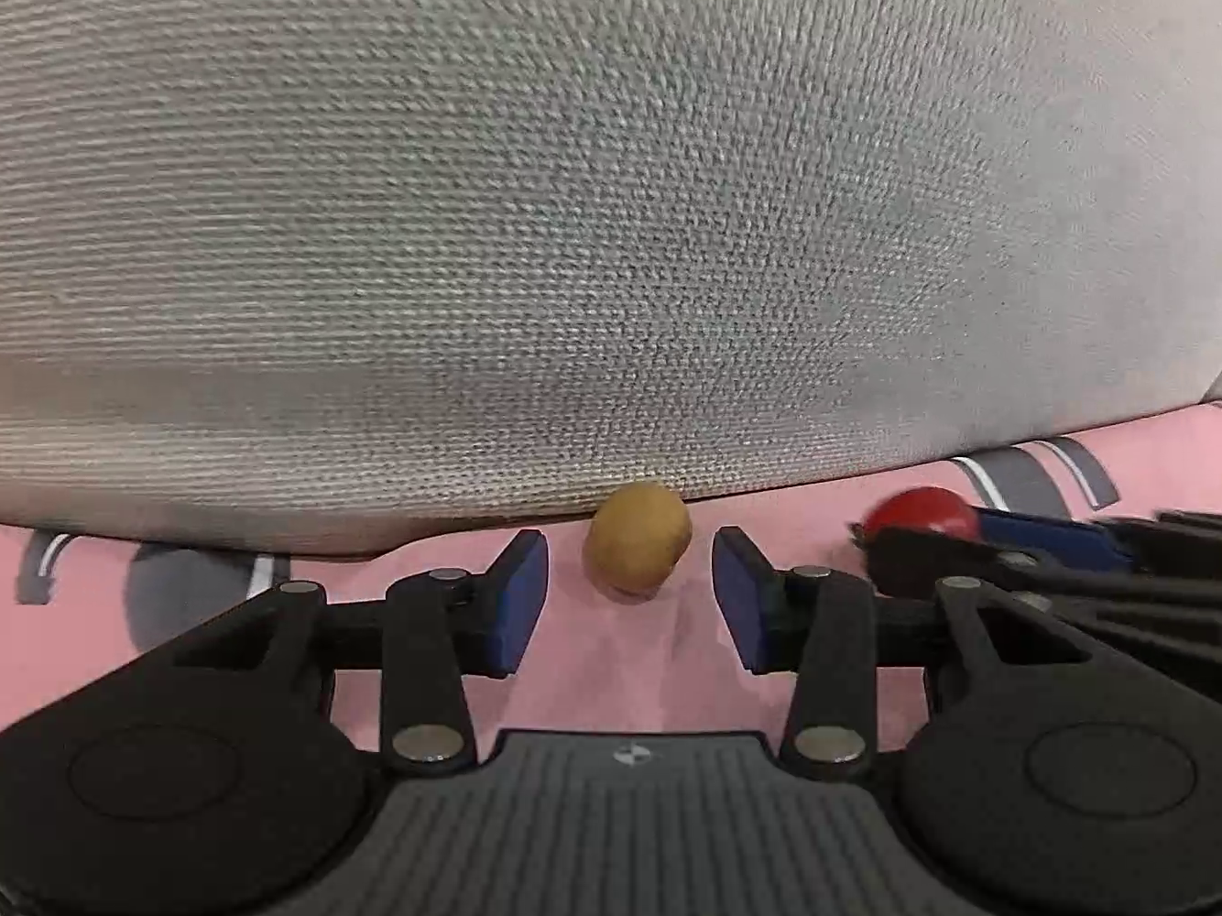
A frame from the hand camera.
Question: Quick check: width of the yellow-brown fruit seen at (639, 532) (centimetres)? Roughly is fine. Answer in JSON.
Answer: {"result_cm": 2}

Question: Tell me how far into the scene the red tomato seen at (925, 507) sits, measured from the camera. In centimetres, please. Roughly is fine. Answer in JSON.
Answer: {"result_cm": 16}

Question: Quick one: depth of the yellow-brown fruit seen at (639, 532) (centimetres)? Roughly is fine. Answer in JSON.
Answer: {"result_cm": 16}

